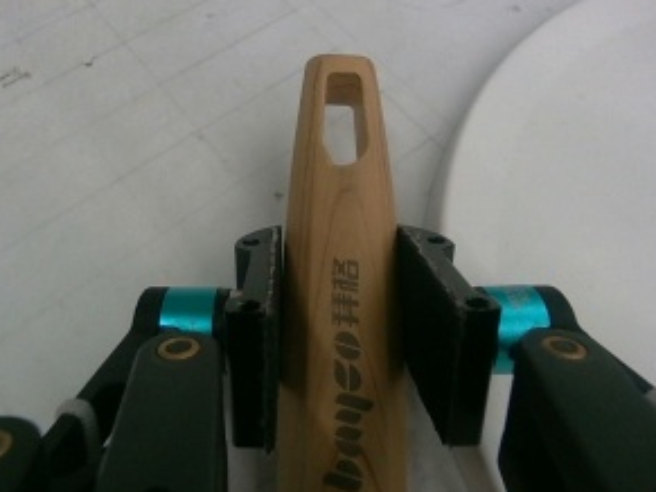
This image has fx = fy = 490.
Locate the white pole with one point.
Can't see any white pole
